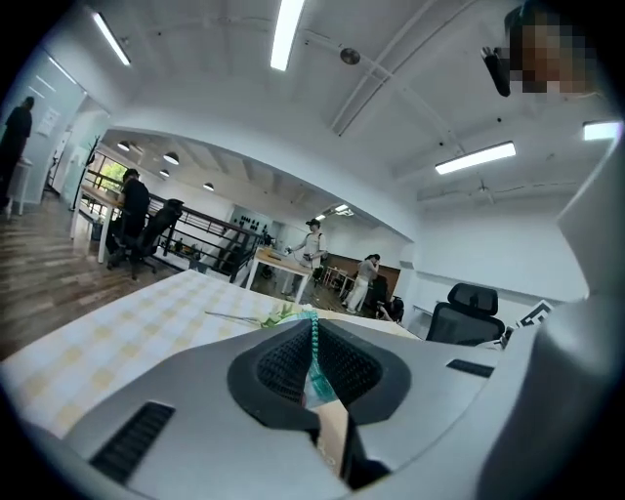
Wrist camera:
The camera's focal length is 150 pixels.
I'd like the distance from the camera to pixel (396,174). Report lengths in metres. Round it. approximately 2.55 m
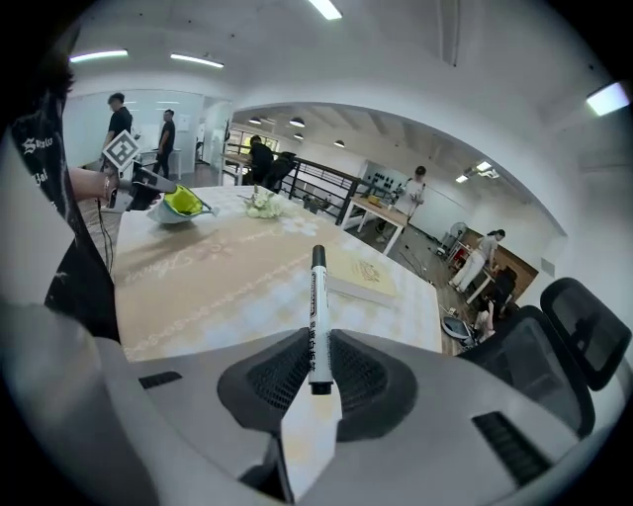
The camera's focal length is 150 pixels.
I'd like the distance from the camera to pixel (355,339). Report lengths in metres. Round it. approximately 0.09 m
